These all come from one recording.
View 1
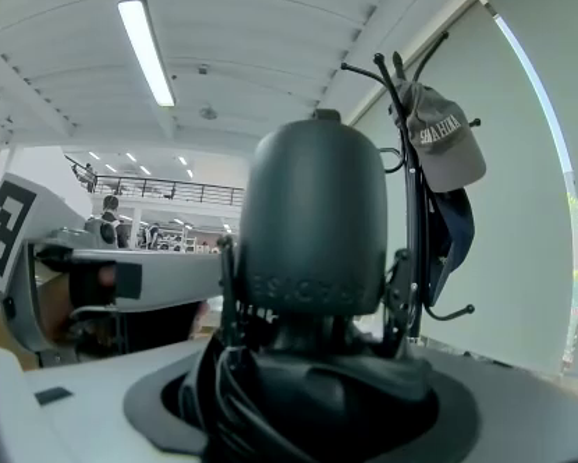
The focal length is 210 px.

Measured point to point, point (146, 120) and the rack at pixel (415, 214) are 3.5 meters apart.
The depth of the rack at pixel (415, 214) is 0.4 meters.
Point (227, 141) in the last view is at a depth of 3.0 meters.
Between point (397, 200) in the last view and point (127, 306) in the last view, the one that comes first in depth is point (127, 306) in the last view.
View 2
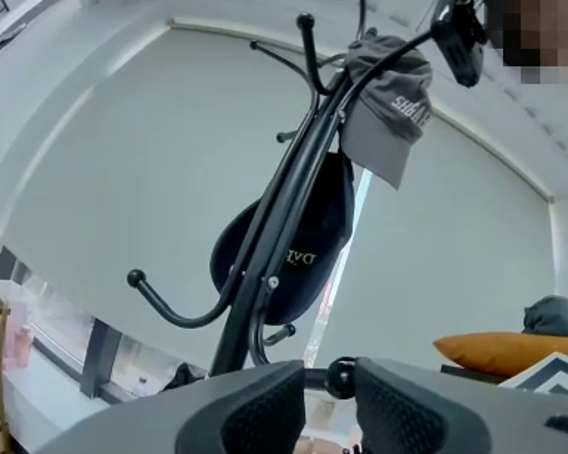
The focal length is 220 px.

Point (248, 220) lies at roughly 0.3 meters from the camera.
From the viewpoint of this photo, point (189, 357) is 0.7 meters away.
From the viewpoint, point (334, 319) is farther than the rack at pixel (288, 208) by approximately 0.5 meters.
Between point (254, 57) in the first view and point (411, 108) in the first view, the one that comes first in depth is point (411, 108) in the first view.
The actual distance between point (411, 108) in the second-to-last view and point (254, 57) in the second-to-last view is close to 2.0 meters.
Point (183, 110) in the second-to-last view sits 2.4 meters from the camera.
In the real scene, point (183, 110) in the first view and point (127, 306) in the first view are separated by 3.1 meters, point to point.
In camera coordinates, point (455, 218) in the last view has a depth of 1.0 meters.
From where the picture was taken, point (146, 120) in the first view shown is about 2.5 meters away.
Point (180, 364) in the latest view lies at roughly 0.7 meters from the camera.
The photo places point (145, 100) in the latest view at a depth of 1.1 meters.
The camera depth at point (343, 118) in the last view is 0.3 meters.
